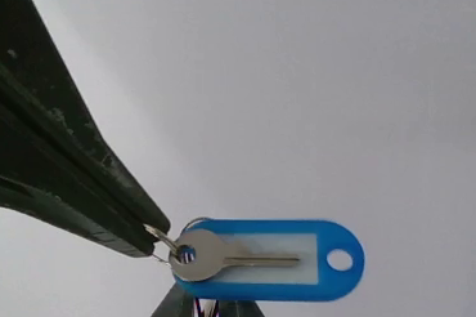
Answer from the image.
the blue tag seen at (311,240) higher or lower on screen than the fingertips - Higher
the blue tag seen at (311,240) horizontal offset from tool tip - Right by 2.6 centimetres
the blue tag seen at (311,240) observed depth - 11.6 centimetres
